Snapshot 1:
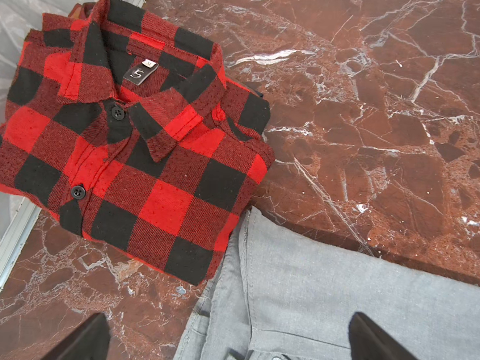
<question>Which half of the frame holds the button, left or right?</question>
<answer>left</answer>
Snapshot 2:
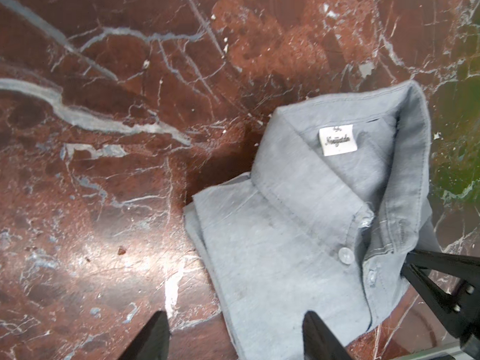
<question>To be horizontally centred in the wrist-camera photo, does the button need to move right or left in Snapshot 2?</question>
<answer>left</answer>
